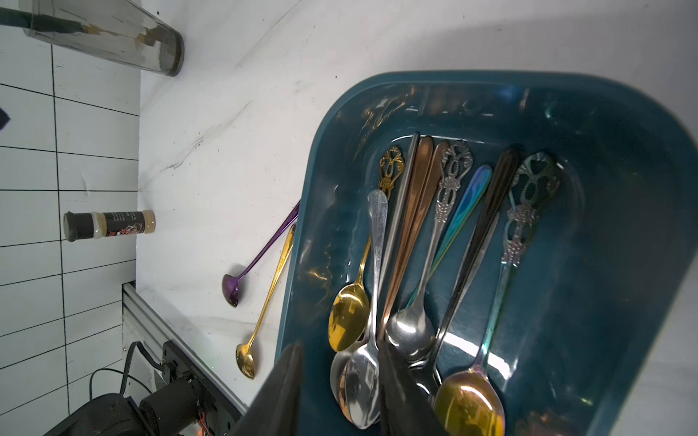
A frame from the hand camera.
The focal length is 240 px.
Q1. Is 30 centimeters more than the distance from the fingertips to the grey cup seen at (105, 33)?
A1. no

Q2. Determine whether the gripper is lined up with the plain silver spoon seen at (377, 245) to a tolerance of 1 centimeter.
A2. no

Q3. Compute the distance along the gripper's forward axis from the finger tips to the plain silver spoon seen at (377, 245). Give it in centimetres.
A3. 10.5 centimeters

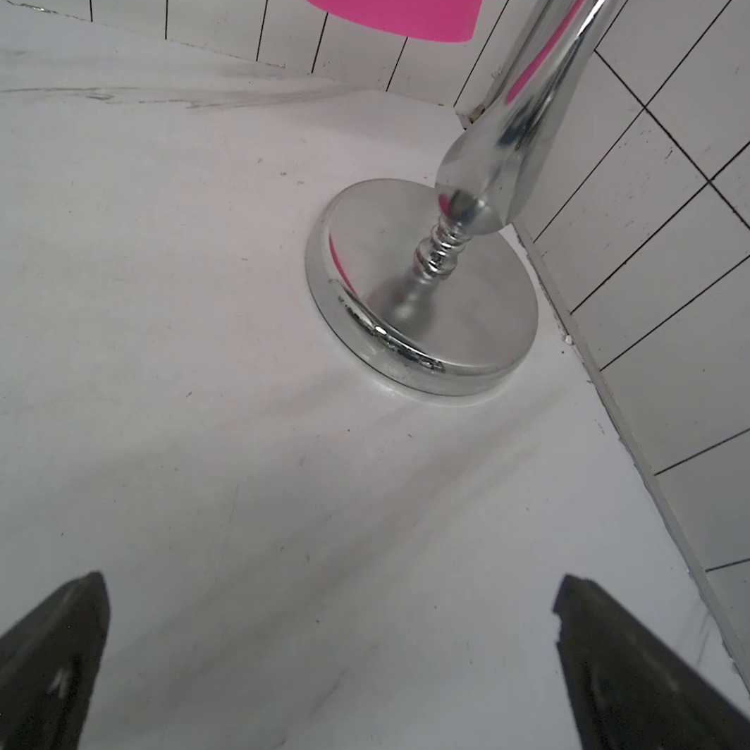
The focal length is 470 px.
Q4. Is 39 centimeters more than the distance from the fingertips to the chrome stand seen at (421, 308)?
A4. yes

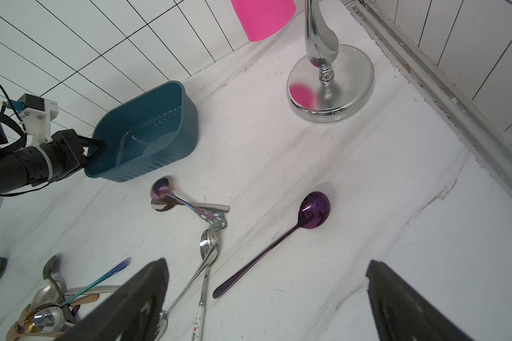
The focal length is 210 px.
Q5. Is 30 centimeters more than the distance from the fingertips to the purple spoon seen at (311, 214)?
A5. yes

